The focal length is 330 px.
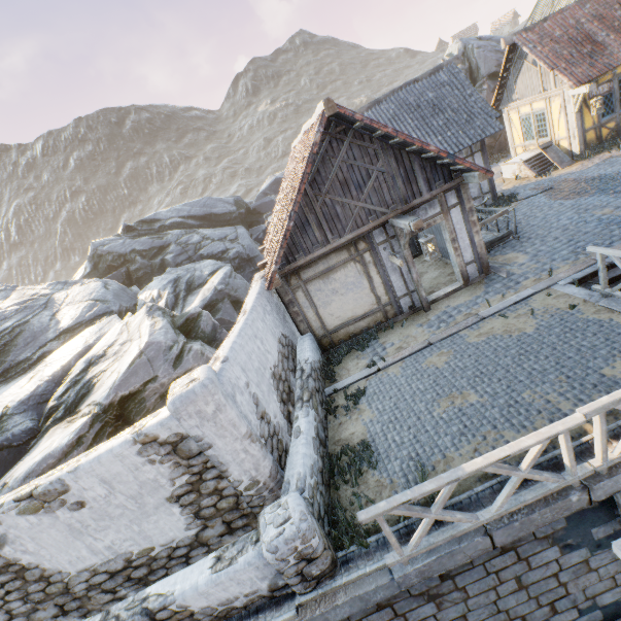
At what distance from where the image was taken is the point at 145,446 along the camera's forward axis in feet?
15.4

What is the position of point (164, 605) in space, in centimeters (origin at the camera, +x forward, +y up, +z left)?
(460, -415, 207)

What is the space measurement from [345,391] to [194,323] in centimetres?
629

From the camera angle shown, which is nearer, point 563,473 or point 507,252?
point 563,473

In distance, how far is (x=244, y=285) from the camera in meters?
18.0

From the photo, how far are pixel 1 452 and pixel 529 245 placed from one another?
54.4 ft

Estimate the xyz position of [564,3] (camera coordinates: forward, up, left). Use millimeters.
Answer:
(18359, 16870, -13959)

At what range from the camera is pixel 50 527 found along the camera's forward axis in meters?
4.99

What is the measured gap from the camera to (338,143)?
7895mm

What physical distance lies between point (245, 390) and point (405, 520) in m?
3.20

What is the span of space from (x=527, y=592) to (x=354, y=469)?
3024mm

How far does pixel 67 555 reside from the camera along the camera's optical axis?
521 cm

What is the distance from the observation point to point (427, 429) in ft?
20.4

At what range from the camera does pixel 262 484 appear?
5266mm

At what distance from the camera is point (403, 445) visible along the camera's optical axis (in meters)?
6.18

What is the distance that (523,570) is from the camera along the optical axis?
4894mm

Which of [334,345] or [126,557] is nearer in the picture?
[126,557]

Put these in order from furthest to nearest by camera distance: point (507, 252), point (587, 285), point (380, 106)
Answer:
point (380, 106), point (507, 252), point (587, 285)

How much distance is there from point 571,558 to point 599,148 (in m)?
16.8

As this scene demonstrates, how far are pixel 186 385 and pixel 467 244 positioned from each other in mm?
8442

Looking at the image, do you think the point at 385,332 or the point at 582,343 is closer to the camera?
the point at 582,343

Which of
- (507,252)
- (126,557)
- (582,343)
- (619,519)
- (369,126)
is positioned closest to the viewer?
(619,519)

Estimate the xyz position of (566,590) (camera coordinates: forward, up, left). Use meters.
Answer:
(5.02, -4.26, -3.90)
